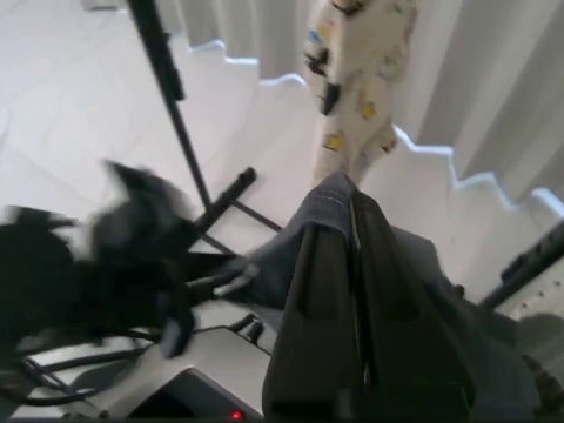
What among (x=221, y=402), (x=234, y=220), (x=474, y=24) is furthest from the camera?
(x=234, y=220)

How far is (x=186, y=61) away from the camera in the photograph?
1.558 metres

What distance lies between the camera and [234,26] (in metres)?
1.430

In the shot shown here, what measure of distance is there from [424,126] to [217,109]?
2.410ft

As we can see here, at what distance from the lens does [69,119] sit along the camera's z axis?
1400 millimetres

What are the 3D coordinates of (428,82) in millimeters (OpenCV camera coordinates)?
(437, -385, 1099)

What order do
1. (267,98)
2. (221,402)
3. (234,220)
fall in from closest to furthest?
(221,402), (234,220), (267,98)

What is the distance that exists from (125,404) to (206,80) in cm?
117.7

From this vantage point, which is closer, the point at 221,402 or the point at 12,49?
the point at 221,402

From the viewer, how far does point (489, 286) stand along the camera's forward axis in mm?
1018

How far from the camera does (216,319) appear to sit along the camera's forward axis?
0.985 meters

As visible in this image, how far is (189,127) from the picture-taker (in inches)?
54.01

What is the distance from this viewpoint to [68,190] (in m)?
1.233

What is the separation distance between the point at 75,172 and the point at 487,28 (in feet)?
4.172

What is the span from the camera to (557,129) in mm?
926

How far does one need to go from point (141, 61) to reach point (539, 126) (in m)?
1.437

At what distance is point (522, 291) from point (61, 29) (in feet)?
6.369

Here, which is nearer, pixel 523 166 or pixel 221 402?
pixel 221 402

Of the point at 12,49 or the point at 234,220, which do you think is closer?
the point at 234,220

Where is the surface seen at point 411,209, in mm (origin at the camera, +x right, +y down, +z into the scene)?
(405, -7, 1158)

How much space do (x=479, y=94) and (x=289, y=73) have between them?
70.1 cm

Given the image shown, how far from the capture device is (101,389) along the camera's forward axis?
722 millimetres

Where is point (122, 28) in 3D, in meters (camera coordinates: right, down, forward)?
(-0.681, -0.787, 1.676)
